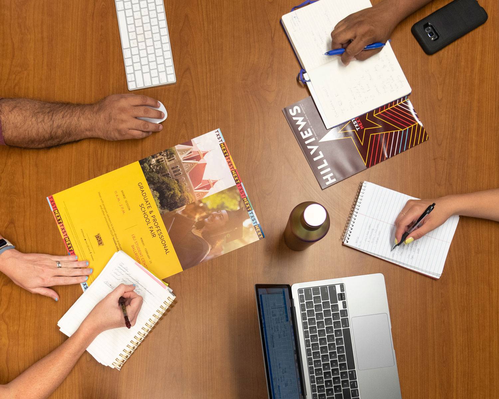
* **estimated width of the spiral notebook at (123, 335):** 16.4 centimetres
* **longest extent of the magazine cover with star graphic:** 28.9 centimetres
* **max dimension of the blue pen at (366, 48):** 15.1 centimetres
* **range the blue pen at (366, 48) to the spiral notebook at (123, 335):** 83.5 centimetres
